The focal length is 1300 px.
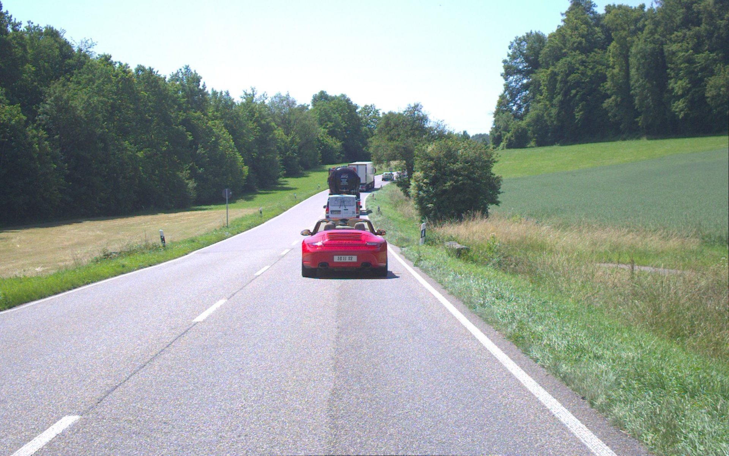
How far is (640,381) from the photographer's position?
10.2 m

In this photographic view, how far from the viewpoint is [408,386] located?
11343mm

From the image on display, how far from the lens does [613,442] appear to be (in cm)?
867

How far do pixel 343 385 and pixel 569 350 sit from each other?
2.55 metres

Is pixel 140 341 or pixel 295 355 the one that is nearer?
pixel 295 355

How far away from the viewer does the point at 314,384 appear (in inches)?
450

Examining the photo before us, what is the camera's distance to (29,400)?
35.6 feet

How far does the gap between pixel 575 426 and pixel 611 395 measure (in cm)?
96

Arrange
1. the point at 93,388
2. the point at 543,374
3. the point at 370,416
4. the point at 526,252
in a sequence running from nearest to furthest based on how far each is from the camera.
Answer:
1. the point at 370,416
2. the point at 93,388
3. the point at 543,374
4. the point at 526,252

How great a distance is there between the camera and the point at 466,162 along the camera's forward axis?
249 ft

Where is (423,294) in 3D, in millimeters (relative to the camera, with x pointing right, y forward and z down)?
(1110, 23321, 1266)

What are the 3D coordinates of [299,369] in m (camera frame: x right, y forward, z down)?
(-0.60, 12.45, 1.39)

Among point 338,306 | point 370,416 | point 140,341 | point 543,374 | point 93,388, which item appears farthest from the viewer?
point 338,306

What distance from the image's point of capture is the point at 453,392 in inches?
432

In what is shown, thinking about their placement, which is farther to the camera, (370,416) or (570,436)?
(370,416)

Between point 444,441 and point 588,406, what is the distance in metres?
2.12

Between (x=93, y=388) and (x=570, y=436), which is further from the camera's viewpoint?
(x=93, y=388)

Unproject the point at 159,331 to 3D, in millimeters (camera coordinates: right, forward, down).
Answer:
(-2608, 16727, 1380)

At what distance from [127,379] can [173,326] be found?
5.54m

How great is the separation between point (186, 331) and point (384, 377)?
17.8 ft

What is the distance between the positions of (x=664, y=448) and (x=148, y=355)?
7153mm

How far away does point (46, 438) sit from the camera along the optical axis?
8970 mm

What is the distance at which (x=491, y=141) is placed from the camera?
77.5 metres
